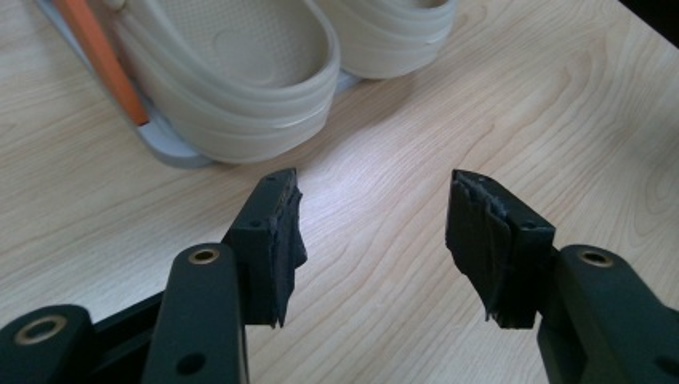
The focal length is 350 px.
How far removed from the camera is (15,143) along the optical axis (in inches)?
6.67

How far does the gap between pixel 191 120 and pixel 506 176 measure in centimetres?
20.7

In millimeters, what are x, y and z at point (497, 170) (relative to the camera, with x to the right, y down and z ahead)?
(112, -15, 246)

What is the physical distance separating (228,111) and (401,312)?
13.1cm

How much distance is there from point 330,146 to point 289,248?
0.135m

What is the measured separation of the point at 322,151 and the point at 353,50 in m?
0.063

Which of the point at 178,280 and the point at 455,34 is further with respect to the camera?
the point at 455,34

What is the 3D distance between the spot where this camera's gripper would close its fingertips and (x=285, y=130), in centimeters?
6.5

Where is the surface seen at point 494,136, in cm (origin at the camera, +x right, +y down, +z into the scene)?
(11.6, -4.2, 26.0)

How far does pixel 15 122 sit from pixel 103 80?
4.8cm

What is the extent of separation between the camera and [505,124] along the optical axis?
0.887ft

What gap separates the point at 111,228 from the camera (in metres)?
0.164

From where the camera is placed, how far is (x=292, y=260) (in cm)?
9.4

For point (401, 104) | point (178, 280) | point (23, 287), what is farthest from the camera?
point (401, 104)

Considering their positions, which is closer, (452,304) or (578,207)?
(452,304)

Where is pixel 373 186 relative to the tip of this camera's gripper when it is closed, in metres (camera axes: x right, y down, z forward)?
(0.011, -0.005, 0.101)

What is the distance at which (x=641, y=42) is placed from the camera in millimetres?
393

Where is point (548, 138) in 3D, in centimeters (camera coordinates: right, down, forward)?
(16.7, -4.3, 27.6)

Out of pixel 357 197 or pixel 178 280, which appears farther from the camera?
pixel 357 197

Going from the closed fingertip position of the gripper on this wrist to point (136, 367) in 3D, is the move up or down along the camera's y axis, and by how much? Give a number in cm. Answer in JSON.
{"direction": "down", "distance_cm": 3.0}

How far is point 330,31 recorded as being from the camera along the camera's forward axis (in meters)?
0.166

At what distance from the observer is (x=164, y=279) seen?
0.525 ft

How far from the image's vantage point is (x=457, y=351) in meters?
0.181

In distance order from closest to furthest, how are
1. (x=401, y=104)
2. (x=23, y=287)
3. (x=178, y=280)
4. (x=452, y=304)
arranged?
(x=178, y=280) < (x=23, y=287) < (x=452, y=304) < (x=401, y=104)

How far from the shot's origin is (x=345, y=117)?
23.1 centimetres

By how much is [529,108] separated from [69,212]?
32.0 cm

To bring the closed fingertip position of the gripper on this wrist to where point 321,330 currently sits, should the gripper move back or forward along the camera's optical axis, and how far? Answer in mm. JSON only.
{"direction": "forward", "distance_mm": 56}
